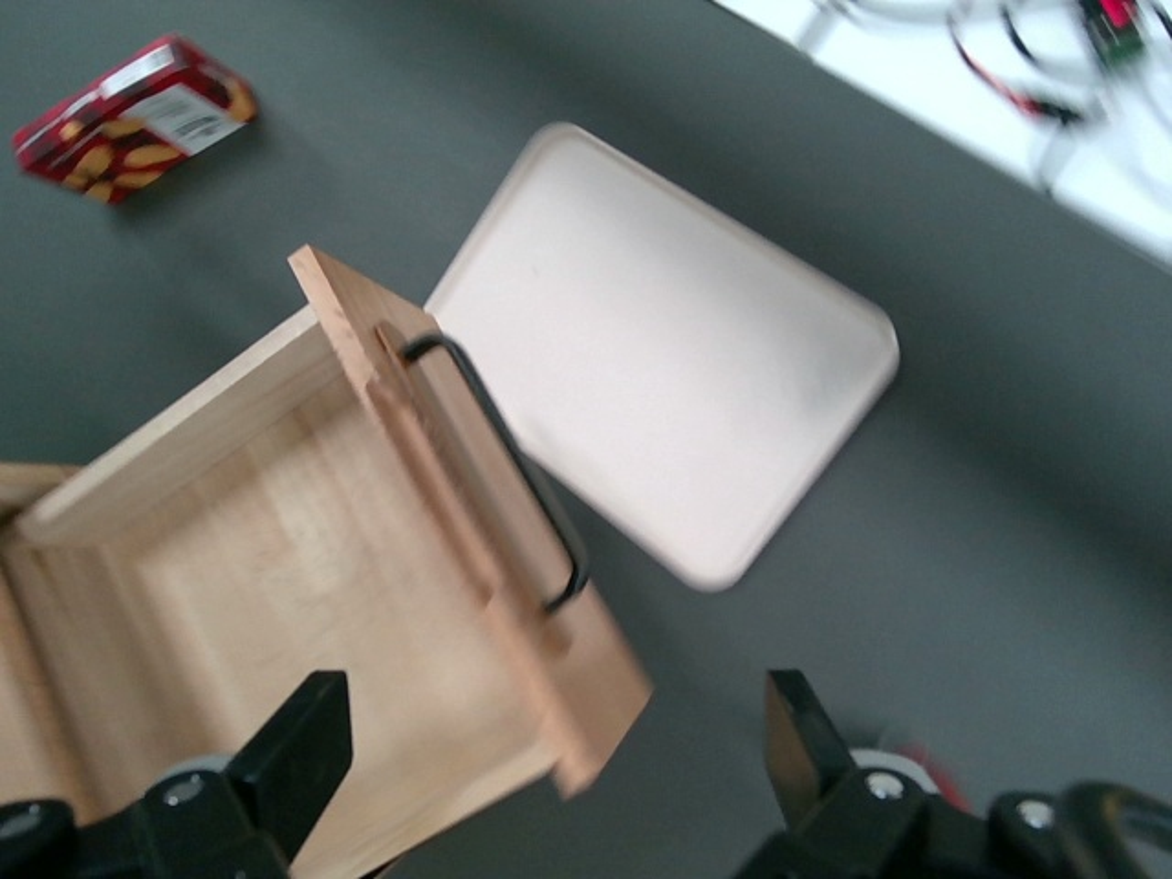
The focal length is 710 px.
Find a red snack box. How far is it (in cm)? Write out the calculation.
Location: (165, 105)
Opposite edges: (48, 177), (223, 68)
Apparent size = √((223 − 48)² + (177 − 68)²) = 206 px
Physical size ≈ 21.1 cm
Depth = focal length × physical size / apparent size = 710 × 21.1 / 206 = 72.7 cm
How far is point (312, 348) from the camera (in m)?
0.386
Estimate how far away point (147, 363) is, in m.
0.757
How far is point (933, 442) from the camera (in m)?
0.560
